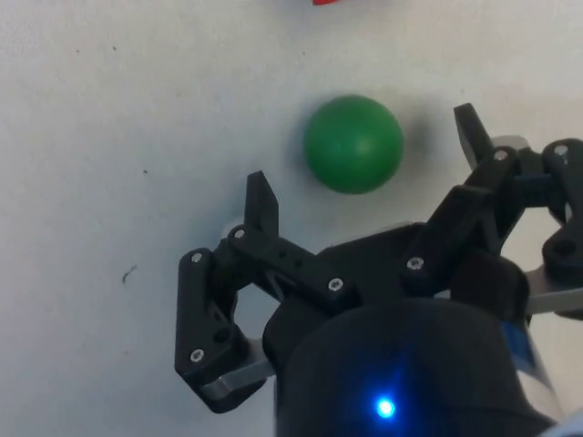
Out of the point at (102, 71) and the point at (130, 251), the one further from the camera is the point at (130, 251).
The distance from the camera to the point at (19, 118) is 0.26 meters.
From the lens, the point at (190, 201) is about 0.29 meters away.
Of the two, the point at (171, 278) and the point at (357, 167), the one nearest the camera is the point at (357, 167).
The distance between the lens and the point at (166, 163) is 0.27 meters.
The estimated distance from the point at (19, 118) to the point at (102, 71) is 0.05 meters.
